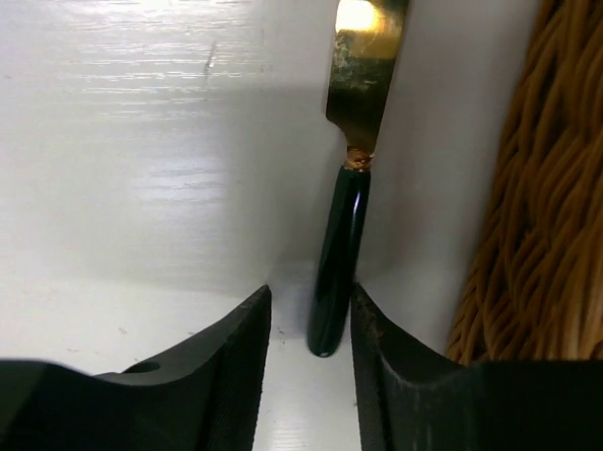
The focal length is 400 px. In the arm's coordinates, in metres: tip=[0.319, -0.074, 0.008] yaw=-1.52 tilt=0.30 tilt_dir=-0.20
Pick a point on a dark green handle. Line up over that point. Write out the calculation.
Dark green handle: at (339, 253)
Spot straight below the gripper: (308, 291)
Offset right in the image ≈ 0.010 m
Offset up in the image ≈ 0.023 m
Image right, in the arm's axes = (cos(yaw), sin(yaw)) = (cos(-1.52), sin(-1.52)) = (0.051, -0.999)
Image up, in the arm's axes = (-sin(yaw), cos(yaw)) = (0.999, 0.051)
Move = offset right × image right + offset up × image up = 0.010 × (0.051, -0.999) + 0.023 × (0.999, 0.051) = (0.023, -0.009) m
Target = tip + move = (0.319, -0.074) + (0.023, -0.009) = (0.342, -0.083) m
Distance to move = √(0.023² + (-0.009)²) = 0.025 m
Lined up to begin with (within 0.02 m)? 0.025 ≥ 0.02, so no
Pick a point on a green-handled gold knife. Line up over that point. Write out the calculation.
Green-handled gold knife: at (369, 24)
Spot straight below the gripper: (308, 291)
Offset right in the image ≈ 0.016 m
Offset up in the image ≈ 0.089 m
Image right, in the arm's axes = (cos(yaw), sin(yaw)) = (cos(-1.52), sin(-1.52)) = (0.051, -0.999)
Image up, in the arm's axes = (-sin(yaw), cos(yaw)) = (0.999, 0.051)
Move = offset right × image right + offset up × image up = 0.016 × (0.051, -0.999) + 0.089 × (0.999, 0.051) = (0.090, -0.011) m
Target = tip + move = (0.319, -0.074) + (0.090, -0.011) = (0.409, -0.085) m
Distance to move = √(0.090² + (-0.011)²) = 0.091 m
Lined up to begin with (within 0.02 m)? 0.091 ≥ 0.02, so no
